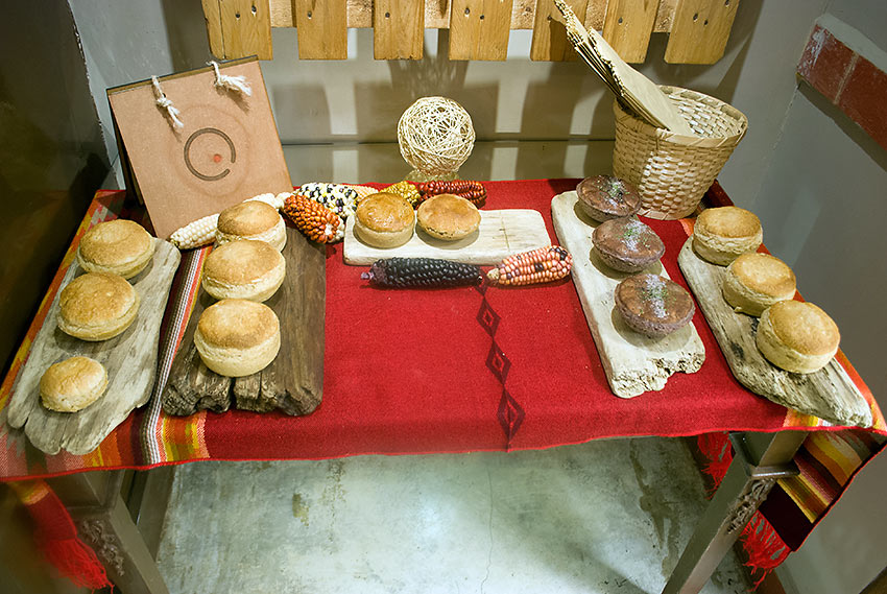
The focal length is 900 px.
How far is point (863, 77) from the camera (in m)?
1.624
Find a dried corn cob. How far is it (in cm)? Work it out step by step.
Position in the image: (422, 272)
Opposite edges: (360, 275), (480, 274)
Size in pixels = √((480 - 360)² + (275 - 274)²) = 120 px
True size ≈ 19.5 cm
Distance from the camera = focal length · true size / size in pixels = 900 · 19.5 / 120 = 146.2 cm
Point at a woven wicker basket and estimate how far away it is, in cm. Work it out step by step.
Position in the image: (676, 153)
Opposite edges: (636, 185), (735, 108)
Size in pixels = √((735 - 636)² + (185 - 108)²) = 125 px
True size ≈ 22.1 cm
Distance from the camera = focal length · true size / size in pixels = 900 · 22.1 / 125 = 159.1 cm
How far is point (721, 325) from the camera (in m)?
1.398
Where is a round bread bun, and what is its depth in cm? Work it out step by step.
Position in the image: (238, 337)
Opposite edges: (194, 340), (280, 333)
Size in pixels = √((280 - 194)² + (340 - 333)²) = 86 px
True size ≈ 12.1 cm
Distance from the camera = focal length · true size / size in pixels = 900 · 12.1 / 86 = 126.6 cm
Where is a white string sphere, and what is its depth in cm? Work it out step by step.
Position in the image: (435, 136)
Opposite edges: (428, 97), (444, 175)
Size in pixels = √((444 - 428)² + (175 - 97)²) = 80 px
True size ≈ 14.2 cm
Distance from the camera = focal length · true size / size in pixels = 900 · 14.2 / 80 = 159.8 cm
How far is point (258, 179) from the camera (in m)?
1.564
